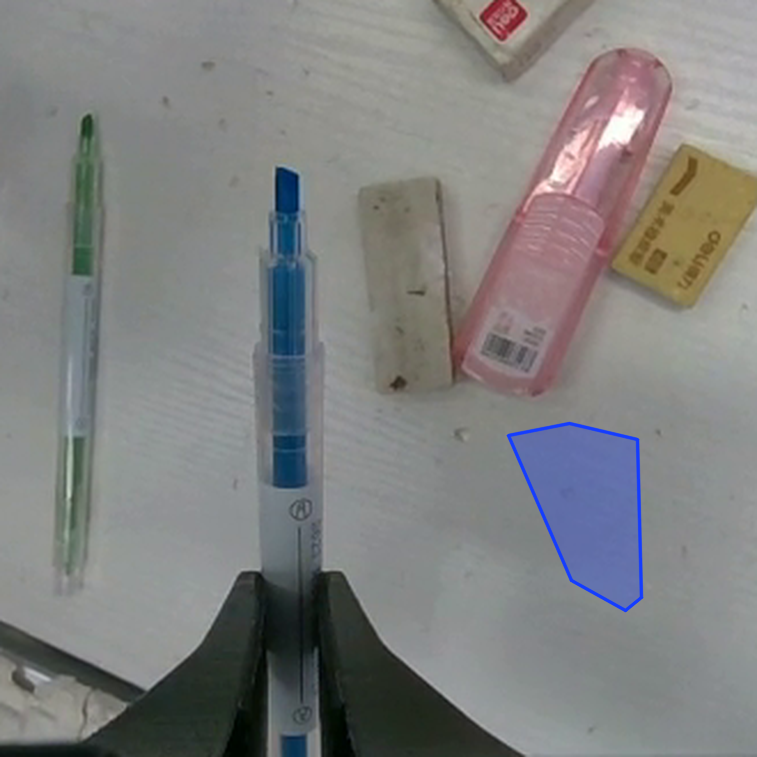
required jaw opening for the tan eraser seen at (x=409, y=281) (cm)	2.1
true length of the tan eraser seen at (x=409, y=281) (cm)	5.4
